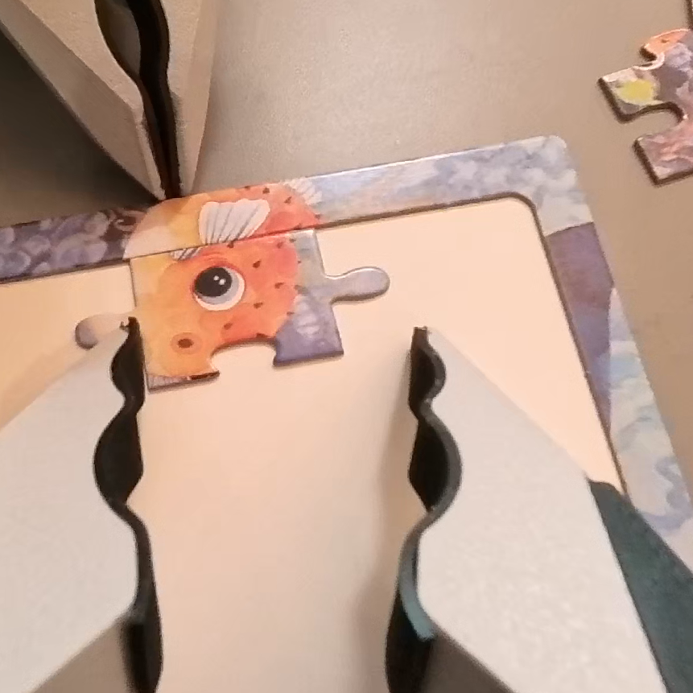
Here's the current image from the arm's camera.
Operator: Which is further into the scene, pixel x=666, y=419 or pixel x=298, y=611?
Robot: pixel x=666, y=419
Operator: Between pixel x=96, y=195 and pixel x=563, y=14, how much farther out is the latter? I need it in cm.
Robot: 3.3
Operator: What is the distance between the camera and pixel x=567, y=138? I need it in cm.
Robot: 18.3
